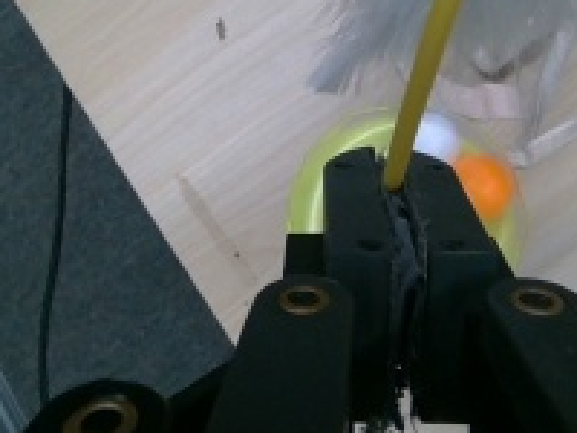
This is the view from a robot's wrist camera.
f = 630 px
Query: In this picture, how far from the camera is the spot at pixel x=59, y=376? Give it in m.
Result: 1.140 m
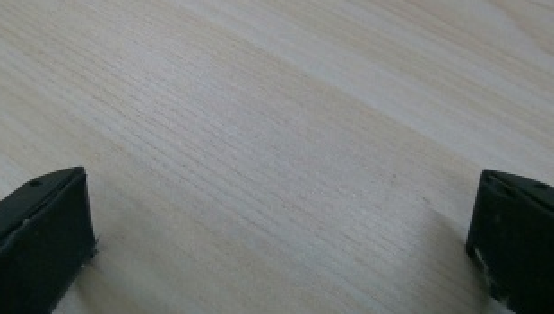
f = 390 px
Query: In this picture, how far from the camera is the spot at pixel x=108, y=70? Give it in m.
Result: 0.123 m
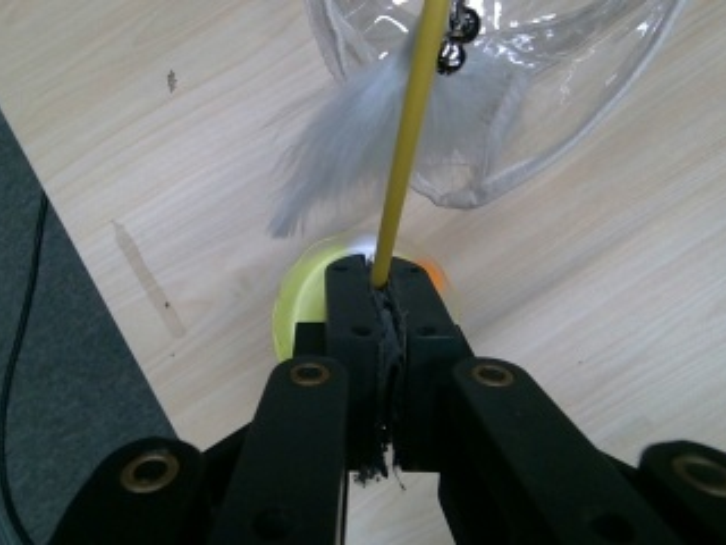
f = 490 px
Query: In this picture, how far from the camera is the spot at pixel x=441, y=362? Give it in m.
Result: 0.086 m
